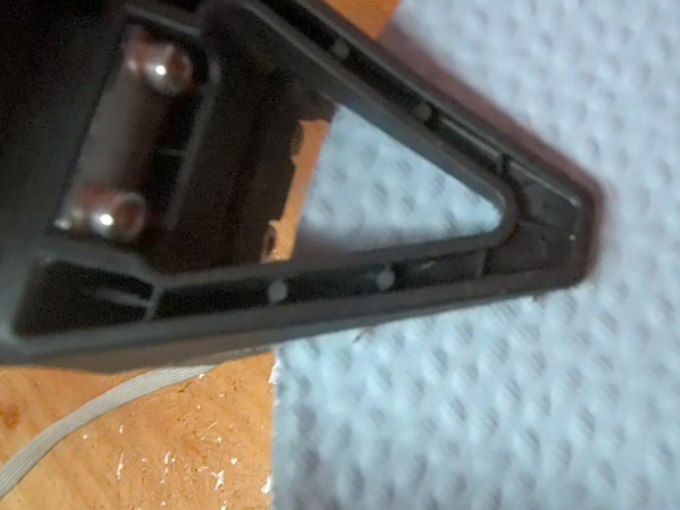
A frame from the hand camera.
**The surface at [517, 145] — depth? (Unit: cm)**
Maybe 8.3 centimetres.

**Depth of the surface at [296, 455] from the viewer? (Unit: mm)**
Maybe 95 millimetres.

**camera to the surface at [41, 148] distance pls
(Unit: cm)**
Approximately 9.3 centimetres.

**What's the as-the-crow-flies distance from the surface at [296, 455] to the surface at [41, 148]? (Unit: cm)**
Roughly 5.6 centimetres in a straight line.

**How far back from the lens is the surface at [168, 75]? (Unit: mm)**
About 91 millimetres from the camera.

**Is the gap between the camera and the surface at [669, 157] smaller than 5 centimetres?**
nope

